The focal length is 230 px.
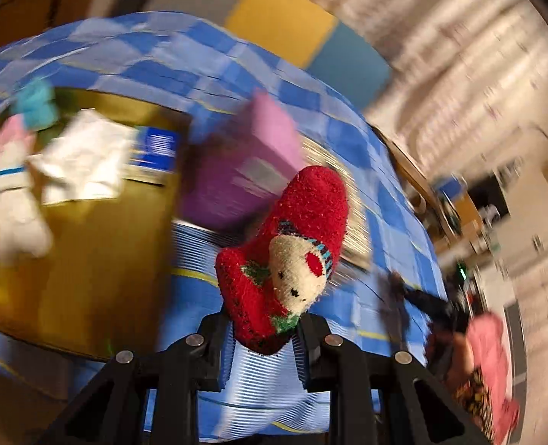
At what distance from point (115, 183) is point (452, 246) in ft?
8.201

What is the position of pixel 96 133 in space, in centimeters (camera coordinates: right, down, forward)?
(-19.2, -10.1, 18.7)

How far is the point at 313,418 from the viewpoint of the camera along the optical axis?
203mm

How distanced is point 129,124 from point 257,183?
0.210m

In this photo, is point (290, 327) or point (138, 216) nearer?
point (290, 327)

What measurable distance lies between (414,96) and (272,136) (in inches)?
54.11

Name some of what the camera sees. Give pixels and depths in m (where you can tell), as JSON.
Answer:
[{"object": "white cloth", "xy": [82, 162], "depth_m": 0.164}, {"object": "purple box", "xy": [238, 169], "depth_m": 0.181}, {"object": "red fuzzy sock", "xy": [288, 249], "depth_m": 0.087}, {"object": "blue band", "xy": [6, 173]}]

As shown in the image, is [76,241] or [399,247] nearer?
[76,241]

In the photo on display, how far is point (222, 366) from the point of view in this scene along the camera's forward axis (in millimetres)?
64

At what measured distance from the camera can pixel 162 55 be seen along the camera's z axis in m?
0.417

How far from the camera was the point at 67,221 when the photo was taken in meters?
0.161

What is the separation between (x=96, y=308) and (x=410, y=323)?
1.764ft

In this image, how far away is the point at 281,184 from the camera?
0.195m

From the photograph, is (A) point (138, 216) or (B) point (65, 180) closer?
(B) point (65, 180)

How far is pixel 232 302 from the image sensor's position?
0.295ft

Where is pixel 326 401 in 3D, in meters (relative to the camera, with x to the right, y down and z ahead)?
(0.066, 0.213, 0.215)

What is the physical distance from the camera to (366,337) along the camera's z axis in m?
0.310

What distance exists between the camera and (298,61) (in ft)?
2.690
